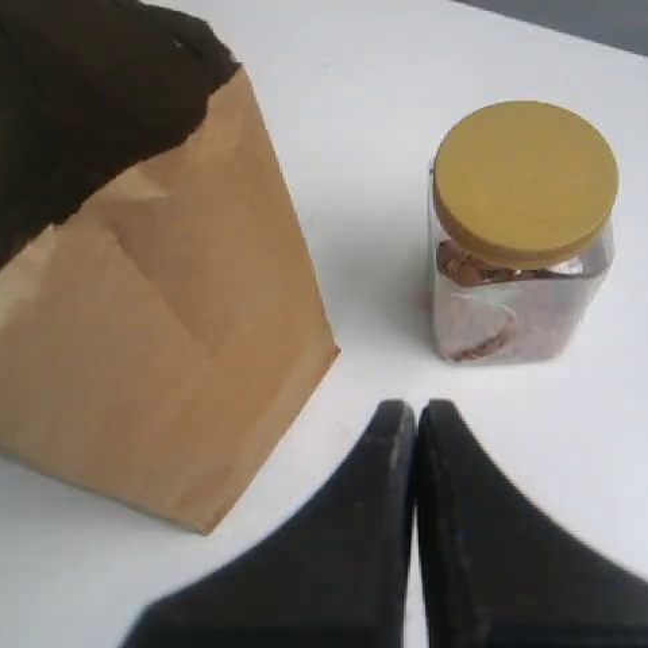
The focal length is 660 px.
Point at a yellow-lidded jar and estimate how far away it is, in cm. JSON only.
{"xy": [523, 188], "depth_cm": 33.2}
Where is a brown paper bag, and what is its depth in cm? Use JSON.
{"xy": [154, 338], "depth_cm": 25.6}
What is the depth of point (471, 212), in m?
0.326
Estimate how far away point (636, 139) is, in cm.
54.1
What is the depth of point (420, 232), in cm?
50.7
